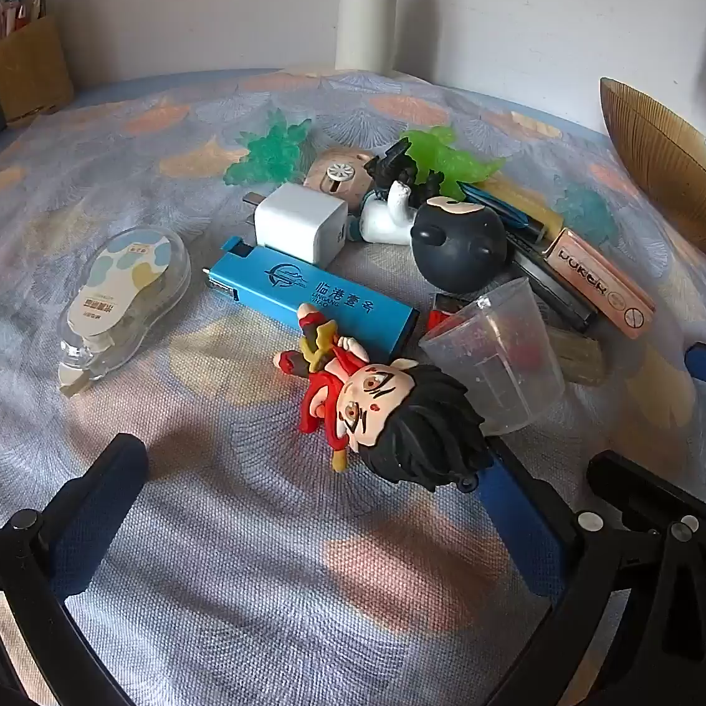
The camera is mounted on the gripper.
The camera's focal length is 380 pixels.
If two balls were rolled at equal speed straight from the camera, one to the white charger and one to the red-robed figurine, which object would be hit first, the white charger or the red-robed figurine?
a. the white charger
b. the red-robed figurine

b

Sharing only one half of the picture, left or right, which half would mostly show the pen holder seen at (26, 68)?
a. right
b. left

b

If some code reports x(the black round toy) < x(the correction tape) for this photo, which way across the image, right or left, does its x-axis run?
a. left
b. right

a

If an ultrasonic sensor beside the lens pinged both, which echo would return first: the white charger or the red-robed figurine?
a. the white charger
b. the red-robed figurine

b

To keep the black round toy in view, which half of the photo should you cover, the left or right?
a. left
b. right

a

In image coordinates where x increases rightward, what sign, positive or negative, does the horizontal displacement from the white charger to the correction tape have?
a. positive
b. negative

b

